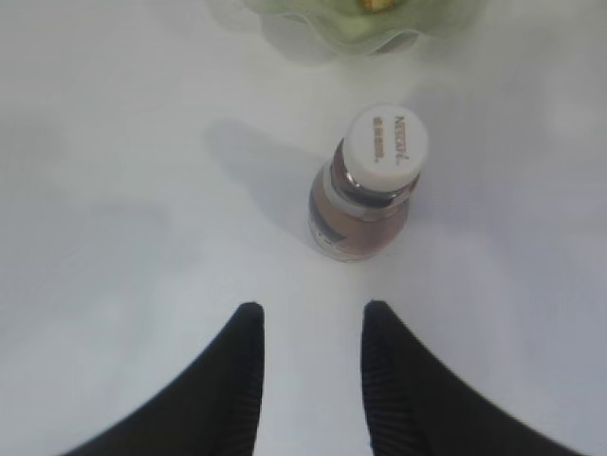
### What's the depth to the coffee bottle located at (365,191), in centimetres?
I'd say 19.1 centimetres.

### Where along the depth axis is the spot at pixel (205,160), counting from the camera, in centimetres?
I'd estimate 34.8 centimetres.

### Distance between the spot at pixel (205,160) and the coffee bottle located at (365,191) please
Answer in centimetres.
I get 18.8 centimetres.

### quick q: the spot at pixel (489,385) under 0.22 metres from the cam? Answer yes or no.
No

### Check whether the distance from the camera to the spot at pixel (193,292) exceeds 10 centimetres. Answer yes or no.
Yes

